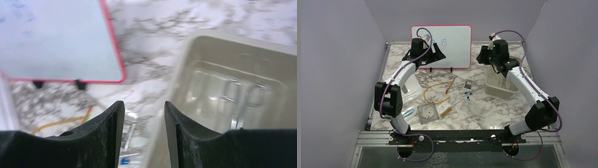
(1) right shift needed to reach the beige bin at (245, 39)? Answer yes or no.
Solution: Yes.
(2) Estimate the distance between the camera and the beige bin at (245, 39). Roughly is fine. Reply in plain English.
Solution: Around 211 millimeters.
